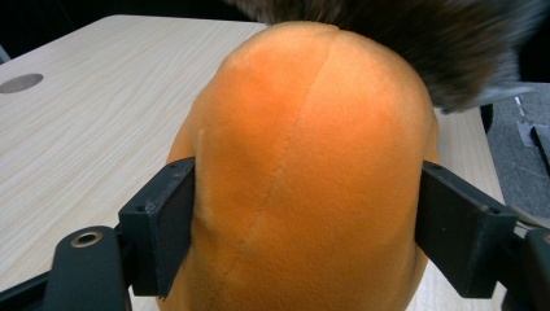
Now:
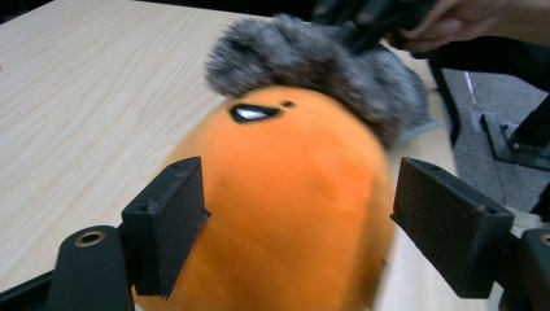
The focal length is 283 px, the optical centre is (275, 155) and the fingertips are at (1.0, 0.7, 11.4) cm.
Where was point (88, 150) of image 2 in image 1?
[107, 148]
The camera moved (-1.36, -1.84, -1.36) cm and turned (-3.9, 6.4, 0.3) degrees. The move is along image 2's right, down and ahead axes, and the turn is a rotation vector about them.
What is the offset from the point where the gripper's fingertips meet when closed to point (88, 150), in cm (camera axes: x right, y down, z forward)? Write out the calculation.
In image 1: (107, 148)
Lens distortion: small
Corrected for the turn = (107, 148) rotated by (3.9, -6.4, -0.3) degrees = (60, 128)
Disparity in x = 60 − 88 = -28 px
Pixels from centre = 60 − 275 = -215 px
Depth = (focal length × move right − pixels from centre × move ahead) ÷ disparity = (283 × (-1.36) − (-215) × (-1.36)) ÷ (-28) = (-384.88 − 292.4) ÷ (-28) = -677.28 ÷ (-28) = 24.2 cm
Right of the camera = (x − centre x) × depth ÷ focal length = (88 − 275) × 24.2 ÷ 283 = -16.0 cm
Down from the camera = (y − centre y) × depth ÷ focal length = (150 − 155) × 24.2 ÷ 283 = -0.4 cm
Offset = (right, down, depth) − fingertips = (-16.0, -0.4, 24.2) − (1.0, 0.7, 11.4) = (-17.0, -1.1, 12.8) cm
Between the fingers? no
